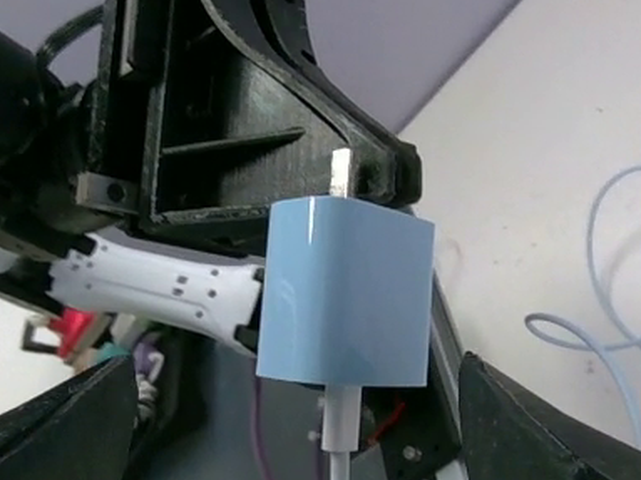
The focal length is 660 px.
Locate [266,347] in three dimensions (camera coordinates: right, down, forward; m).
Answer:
(-0.013, 0.025, 0.153)

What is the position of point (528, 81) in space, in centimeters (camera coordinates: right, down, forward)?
(18.6, -14.2, 60.2)

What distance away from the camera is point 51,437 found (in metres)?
0.10

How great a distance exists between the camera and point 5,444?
0.09m

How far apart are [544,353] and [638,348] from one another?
68mm

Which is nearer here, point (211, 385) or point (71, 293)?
point (71, 293)

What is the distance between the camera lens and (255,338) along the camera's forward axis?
0.47m

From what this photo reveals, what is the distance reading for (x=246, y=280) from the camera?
0.49 meters

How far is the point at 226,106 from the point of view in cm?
21.2

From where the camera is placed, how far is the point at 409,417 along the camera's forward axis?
0.51m

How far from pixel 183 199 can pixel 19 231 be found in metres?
0.14

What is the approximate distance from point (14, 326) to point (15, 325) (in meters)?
0.01

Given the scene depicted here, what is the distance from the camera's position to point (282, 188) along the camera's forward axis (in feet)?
0.62

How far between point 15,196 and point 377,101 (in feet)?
1.60

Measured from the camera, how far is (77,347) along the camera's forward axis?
4.651 ft

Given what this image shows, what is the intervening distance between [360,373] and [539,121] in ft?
1.55

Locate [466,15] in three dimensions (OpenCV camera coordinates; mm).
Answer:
(146, -224, 676)

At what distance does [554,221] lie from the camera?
500 millimetres

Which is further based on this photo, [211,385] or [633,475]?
[211,385]

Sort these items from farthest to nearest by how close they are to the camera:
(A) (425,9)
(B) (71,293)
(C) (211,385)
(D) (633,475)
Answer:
(C) (211,385) > (A) (425,9) > (B) (71,293) > (D) (633,475)

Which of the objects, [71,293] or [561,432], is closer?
[561,432]

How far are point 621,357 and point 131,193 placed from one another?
0.32 metres

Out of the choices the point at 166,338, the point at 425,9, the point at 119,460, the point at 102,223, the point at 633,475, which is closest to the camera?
the point at 633,475
